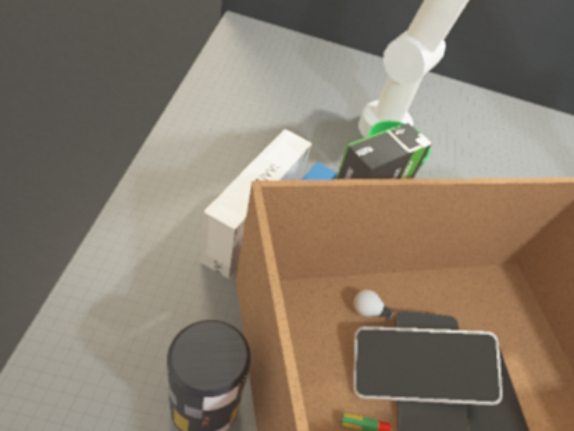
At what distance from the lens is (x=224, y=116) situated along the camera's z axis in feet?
2.504

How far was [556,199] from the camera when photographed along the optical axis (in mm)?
555

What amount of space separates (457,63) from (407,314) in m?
0.573

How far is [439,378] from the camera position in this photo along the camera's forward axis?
50.0 centimetres

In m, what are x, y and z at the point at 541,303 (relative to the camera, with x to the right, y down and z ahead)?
(0.336, 0.117, 0.621)

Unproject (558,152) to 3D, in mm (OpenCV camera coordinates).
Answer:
(489, -114, 858)

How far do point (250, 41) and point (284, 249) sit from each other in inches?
20.23

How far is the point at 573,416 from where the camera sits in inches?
20.92

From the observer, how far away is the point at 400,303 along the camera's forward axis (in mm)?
592

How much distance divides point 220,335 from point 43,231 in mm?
1309

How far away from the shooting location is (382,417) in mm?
498

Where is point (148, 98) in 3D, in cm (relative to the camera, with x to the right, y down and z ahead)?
(-54.0, -45.8, 198.9)

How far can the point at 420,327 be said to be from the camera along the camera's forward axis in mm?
552

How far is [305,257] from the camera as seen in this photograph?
557 mm

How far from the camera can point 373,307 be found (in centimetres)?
55.3
